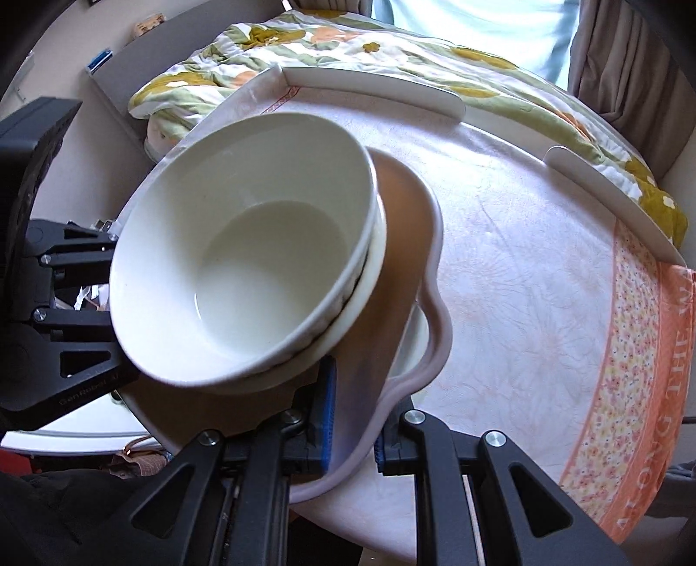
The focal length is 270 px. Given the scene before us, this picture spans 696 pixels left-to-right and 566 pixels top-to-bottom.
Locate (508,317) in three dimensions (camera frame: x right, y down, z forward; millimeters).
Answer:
(117, 15, 171)

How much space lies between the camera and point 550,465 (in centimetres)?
12.8

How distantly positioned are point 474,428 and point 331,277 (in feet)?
0.450

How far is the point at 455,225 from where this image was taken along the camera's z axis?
0.653 ft

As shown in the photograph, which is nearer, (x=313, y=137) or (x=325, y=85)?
(x=313, y=137)

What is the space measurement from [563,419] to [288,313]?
21.1cm

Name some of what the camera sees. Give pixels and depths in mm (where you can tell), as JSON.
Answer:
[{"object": "white bowl", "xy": [244, 279], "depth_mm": 125}, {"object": "pink scalloped plate", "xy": [409, 218]}, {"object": "cream plate", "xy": [418, 340]}, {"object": "table", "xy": [522, 283], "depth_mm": 178}, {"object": "floral quilt", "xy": [270, 48]}]

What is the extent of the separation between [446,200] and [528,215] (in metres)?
0.082

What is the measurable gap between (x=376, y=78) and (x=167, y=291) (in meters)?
0.314

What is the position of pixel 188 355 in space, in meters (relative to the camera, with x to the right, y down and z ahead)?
(-0.067, 0.024, 0.097)

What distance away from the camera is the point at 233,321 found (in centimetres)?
11.8

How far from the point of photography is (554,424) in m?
0.139

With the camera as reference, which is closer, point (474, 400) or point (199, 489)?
point (199, 489)

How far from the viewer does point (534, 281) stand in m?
0.177

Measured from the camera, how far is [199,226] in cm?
12.6

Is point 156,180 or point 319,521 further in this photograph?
point 319,521

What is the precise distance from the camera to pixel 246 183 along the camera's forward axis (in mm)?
124

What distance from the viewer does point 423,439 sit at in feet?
0.221
